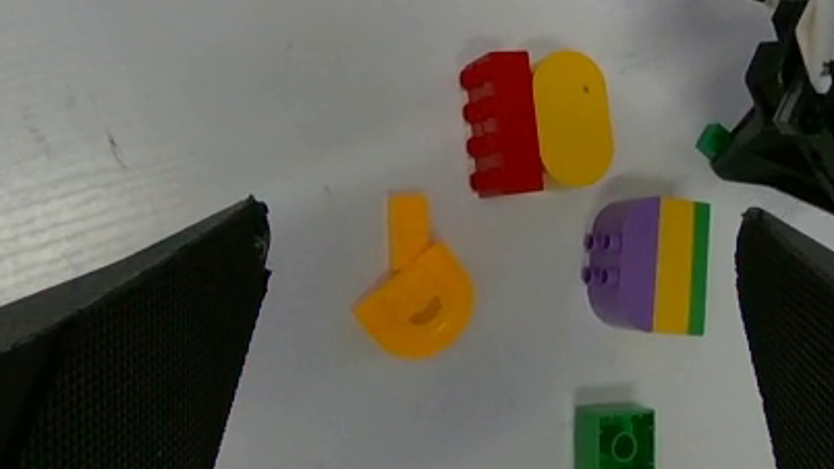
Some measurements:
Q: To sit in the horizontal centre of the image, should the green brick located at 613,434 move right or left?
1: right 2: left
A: 2
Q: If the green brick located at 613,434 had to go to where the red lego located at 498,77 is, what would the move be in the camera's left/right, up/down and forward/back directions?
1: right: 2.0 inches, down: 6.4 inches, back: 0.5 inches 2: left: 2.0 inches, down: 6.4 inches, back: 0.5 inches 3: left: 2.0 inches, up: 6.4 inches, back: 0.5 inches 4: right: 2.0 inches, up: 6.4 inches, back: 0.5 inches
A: 3
